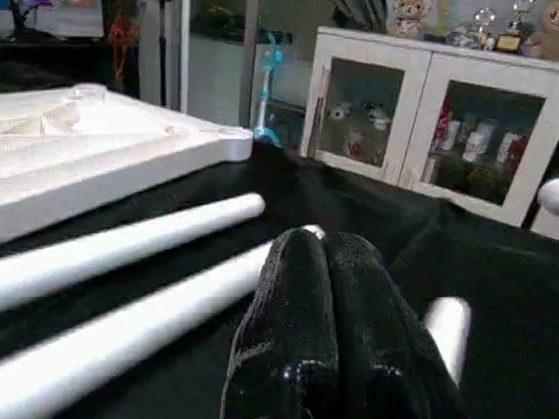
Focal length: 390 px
Q1. Which is the closer of the two, the point at [79, 23] or the point at [494, 346]?
(a) the point at [494, 346] (b) the point at [79, 23]
A1. (a)

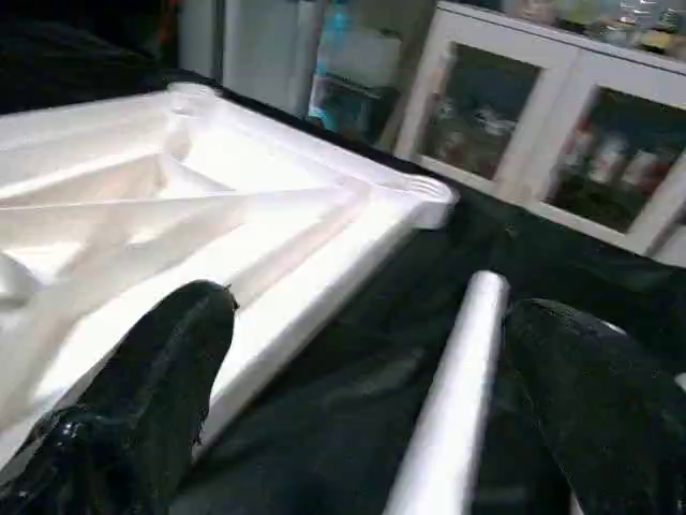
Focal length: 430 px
Q2. Which is the closer of the two, the point at [647, 86] or the point at [388, 425]?
(a) the point at [388, 425] (b) the point at [647, 86]
A2. (a)

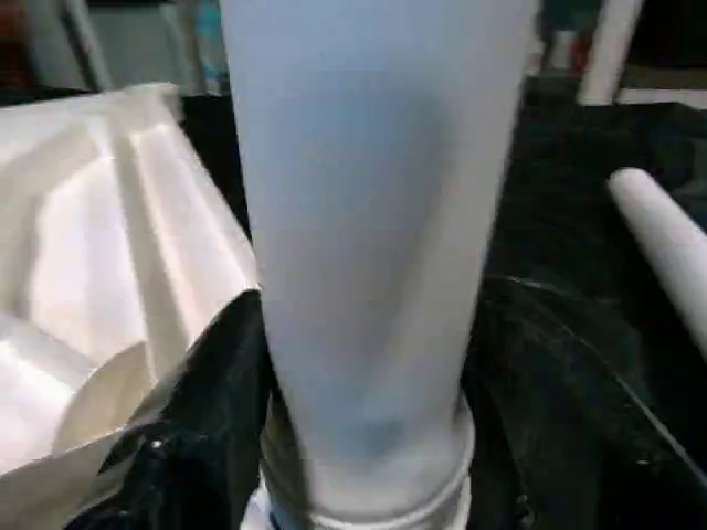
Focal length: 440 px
Q3. Which is the closer of the two, the point at [123, 129] or the point at [646, 195]?
(a) the point at [646, 195] (b) the point at [123, 129]
A3. (a)

